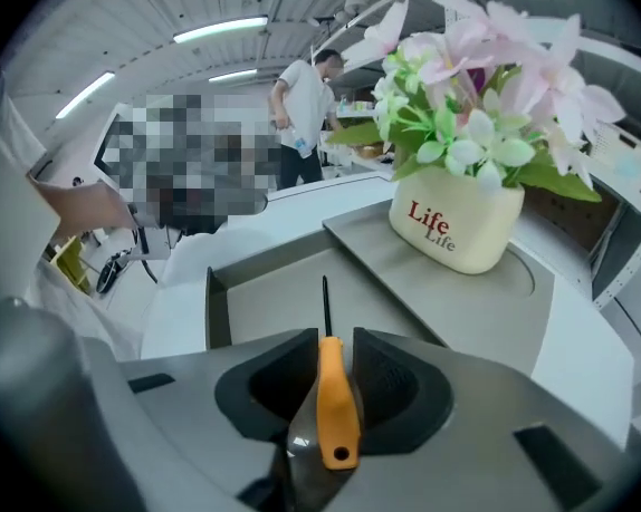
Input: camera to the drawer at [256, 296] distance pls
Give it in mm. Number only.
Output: 184
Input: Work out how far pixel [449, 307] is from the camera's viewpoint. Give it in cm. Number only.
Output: 10.0
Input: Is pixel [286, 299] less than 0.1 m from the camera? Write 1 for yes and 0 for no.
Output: 0
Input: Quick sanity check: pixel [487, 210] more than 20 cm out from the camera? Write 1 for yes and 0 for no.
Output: 0
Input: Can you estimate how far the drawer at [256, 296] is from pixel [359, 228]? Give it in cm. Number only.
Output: 13.8
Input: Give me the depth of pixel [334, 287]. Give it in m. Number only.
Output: 0.181
